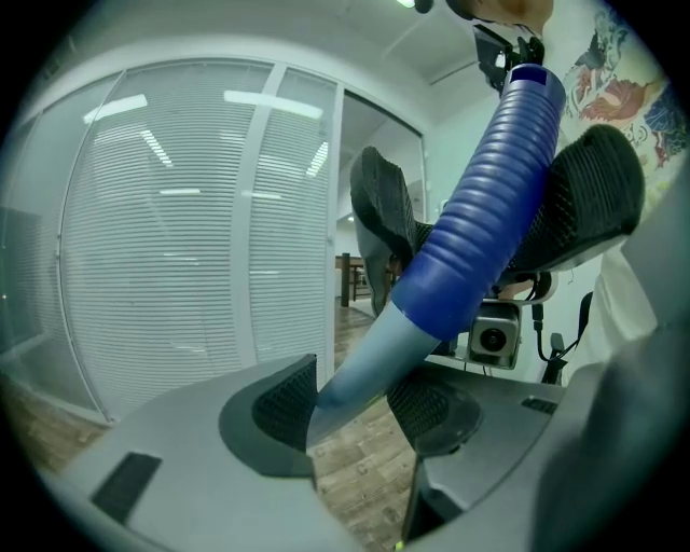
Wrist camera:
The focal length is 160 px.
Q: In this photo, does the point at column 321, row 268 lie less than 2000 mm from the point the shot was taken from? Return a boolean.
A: True
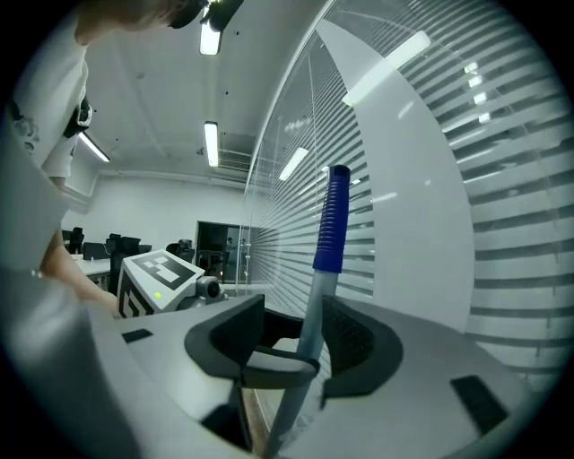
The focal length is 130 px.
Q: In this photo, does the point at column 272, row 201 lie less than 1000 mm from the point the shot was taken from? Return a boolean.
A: True
